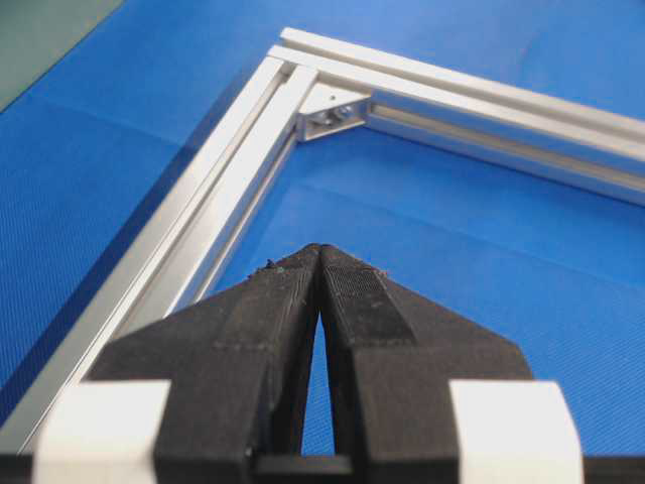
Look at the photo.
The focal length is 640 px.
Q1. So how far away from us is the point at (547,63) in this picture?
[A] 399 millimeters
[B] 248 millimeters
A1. [A] 399 millimeters

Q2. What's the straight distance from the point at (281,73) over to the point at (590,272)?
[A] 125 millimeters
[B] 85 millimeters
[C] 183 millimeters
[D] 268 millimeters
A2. [C] 183 millimeters

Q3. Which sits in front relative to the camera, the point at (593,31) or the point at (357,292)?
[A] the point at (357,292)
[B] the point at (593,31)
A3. [A] the point at (357,292)

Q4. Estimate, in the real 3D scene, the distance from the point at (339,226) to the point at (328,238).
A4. 10 millimeters.

